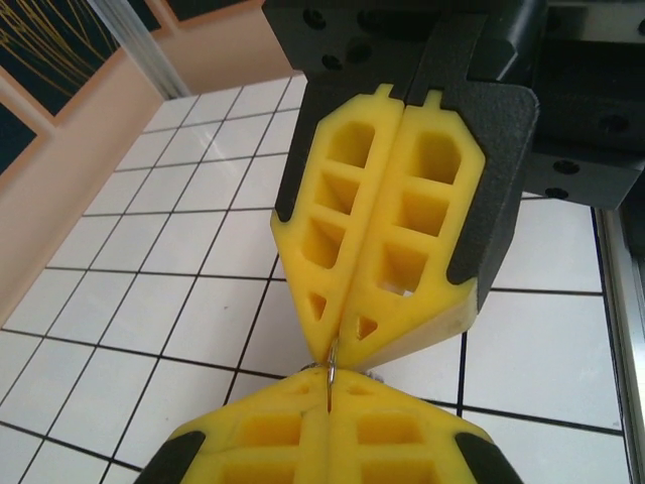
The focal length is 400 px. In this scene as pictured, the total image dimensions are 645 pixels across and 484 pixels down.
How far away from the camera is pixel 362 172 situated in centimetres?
9.0

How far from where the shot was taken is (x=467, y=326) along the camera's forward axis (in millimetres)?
100

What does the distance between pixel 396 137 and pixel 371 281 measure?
0.106 ft

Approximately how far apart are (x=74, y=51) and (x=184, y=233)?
1.370 feet

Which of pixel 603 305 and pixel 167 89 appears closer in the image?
pixel 603 305

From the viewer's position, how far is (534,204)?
368 mm

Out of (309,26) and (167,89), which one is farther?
(167,89)

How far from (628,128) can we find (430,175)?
0.051m

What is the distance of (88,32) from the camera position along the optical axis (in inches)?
27.25

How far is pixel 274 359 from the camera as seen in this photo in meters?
0.369

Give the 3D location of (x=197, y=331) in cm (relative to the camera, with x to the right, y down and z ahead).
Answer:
(-13.1, 9.2, 42.0)

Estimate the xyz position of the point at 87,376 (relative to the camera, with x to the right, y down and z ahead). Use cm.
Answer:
(-25.8, 14.6, 43.7)

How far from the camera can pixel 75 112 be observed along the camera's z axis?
0.669 meters

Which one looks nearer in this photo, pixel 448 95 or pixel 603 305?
pixel 448 95

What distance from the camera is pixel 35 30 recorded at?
0.617 m

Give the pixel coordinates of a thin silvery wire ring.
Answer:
[331, 365]

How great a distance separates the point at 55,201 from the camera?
640 mm

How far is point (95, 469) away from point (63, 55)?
2.080ft
